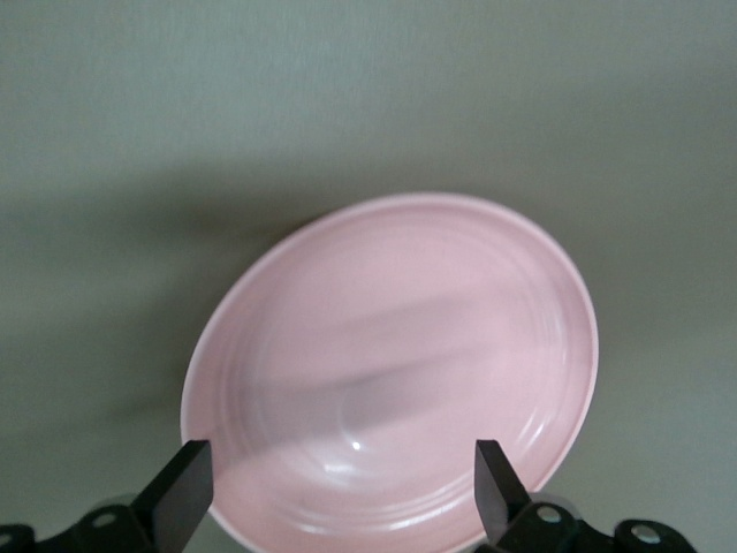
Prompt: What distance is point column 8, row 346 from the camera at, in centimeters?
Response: roughly 17.4 centimeters

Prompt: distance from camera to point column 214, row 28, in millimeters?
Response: roughly 160 millimeters

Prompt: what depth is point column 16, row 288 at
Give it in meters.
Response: roughly 0.169 meters

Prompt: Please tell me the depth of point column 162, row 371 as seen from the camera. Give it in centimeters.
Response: roughly 19.4 centimeters

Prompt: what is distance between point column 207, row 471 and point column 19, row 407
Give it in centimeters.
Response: roughly 9.8 centimeters

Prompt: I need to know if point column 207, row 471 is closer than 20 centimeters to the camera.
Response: yes

